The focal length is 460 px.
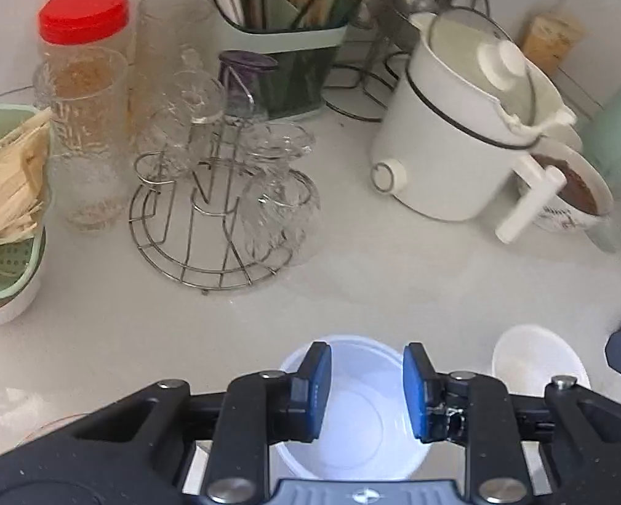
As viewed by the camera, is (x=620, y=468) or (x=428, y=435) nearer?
(x=620, y=468)

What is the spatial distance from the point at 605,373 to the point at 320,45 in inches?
20.05

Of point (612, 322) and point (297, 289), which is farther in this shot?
point (612, 322)

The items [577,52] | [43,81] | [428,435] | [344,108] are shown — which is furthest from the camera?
[577,52]

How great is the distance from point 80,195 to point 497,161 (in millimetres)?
407

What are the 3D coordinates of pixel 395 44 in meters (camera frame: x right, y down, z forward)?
(0.128, -0.331, 0.672)

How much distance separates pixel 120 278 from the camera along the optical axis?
1.263 ft

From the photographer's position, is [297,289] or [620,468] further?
[297,289]

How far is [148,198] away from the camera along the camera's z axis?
440 mm

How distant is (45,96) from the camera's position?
328 millimetres

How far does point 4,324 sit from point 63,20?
0.27m

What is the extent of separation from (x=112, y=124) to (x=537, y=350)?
451mm

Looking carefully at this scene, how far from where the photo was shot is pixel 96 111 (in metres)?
0.35

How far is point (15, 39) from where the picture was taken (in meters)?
0.36

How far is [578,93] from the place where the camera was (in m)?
0.89

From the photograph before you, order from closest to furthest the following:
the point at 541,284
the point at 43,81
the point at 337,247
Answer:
the point at 43,81, the point at 337,247, the point at 541,284

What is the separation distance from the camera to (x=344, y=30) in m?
0.49

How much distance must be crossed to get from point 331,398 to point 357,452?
1.97 inches

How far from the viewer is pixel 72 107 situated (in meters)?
0.33

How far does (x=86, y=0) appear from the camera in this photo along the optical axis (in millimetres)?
352

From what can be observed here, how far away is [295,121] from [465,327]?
32.7 cm

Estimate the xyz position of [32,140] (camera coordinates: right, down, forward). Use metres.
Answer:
(-0.182, -0.070, 0.253)

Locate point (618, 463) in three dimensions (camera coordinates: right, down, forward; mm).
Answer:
(48, 34, 56)
